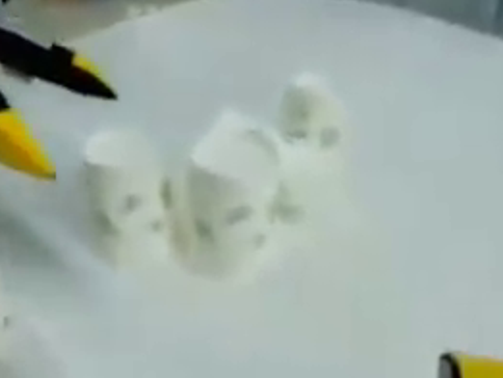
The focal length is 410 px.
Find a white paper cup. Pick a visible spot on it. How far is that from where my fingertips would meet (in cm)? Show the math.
Where the fingertips would meet: at (229, 343), depth ≈ 12.8 cm
White paper cup: at (126, 188), depth ≈ 25.4 cm
Ahead = object depth − fingertip depth = 25.4 − 12.8 = 12.6 cm
Right of the fingertips ≈ -5.4 cm
Down from the fingertips ≈ -4.8 cm
Straight-line distance = √(ahead² + right² + down²) = √(12.6² + (-5.4)² + (-4.8)²) = 14.5 cm
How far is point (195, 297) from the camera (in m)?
0.26
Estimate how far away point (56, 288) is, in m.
0.27
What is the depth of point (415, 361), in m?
0.20
